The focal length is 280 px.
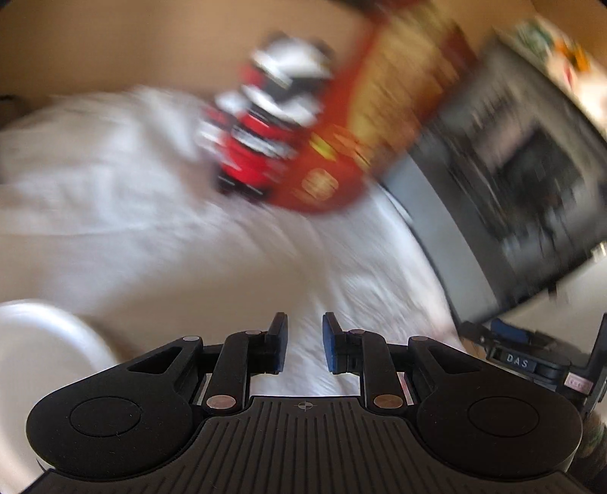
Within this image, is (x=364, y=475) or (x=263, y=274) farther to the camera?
(x=263, y=274)

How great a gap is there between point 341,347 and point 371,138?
0.885ft

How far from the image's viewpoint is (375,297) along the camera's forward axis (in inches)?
16.70

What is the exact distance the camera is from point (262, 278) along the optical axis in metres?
0.36

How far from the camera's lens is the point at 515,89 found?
287 mm

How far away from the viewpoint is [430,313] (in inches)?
17.17

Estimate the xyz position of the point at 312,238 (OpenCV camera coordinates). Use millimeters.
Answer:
(14, -18, 432)

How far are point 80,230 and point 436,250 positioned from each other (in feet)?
1.75

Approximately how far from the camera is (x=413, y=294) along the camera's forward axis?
455mm

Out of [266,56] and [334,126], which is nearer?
[266,56]

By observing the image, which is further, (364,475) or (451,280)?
(451,280)

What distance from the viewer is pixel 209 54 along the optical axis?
283 mm

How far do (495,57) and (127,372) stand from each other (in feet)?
1.77

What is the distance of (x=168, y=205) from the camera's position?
0.33 meters

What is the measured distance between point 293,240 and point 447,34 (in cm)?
35.1

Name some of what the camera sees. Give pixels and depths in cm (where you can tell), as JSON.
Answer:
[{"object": "white cloth", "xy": [159, 243], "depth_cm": 31.4}, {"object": "red box", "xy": [364, 125], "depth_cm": 29.0}, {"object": "white plate", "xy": [42, 342]}, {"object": "dark appliance", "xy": [524, 179], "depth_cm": 32.1}]

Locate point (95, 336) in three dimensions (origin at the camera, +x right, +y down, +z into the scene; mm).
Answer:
(-219, 89, 230)

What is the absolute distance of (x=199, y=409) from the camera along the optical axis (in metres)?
0.06
